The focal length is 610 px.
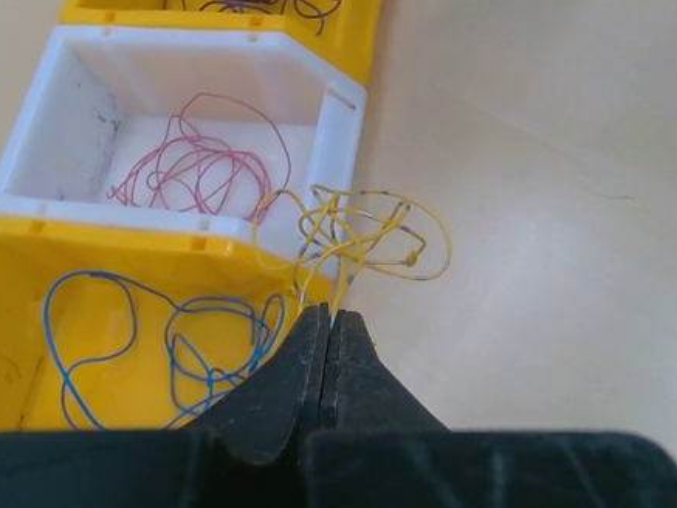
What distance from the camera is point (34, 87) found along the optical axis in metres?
0.339

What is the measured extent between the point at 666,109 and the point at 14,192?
0.374 meters

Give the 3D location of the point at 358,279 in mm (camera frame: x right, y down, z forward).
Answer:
(12, 15, 352)

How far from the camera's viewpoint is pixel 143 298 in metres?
0.364

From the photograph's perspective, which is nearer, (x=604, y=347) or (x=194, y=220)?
(x=194, y=220)

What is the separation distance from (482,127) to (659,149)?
4.09 inches

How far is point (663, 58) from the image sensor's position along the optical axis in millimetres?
370

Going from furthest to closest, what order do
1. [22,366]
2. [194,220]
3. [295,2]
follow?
[295,2]
[22,366]
[194,220]

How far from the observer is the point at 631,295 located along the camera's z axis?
323 millimetres

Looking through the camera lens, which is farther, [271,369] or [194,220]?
[194,220]

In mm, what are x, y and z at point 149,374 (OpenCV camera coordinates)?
(-107, 68, 347)

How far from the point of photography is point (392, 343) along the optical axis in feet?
1.100

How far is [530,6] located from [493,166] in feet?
0.405

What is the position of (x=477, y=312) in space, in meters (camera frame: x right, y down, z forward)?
(0.077, 0.032, 0.334)

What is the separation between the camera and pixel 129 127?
40.9 centimetres

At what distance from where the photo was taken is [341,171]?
34.1 cm

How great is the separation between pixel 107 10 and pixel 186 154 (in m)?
0.100

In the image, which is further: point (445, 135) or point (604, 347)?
point (445, 135)

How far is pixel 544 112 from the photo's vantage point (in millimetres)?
370

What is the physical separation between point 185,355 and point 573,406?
0.214m

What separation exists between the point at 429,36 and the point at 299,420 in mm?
370

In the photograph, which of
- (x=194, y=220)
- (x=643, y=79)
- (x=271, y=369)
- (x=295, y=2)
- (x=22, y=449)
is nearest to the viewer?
(x=22, y=449)

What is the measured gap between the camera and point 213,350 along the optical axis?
0.346 m
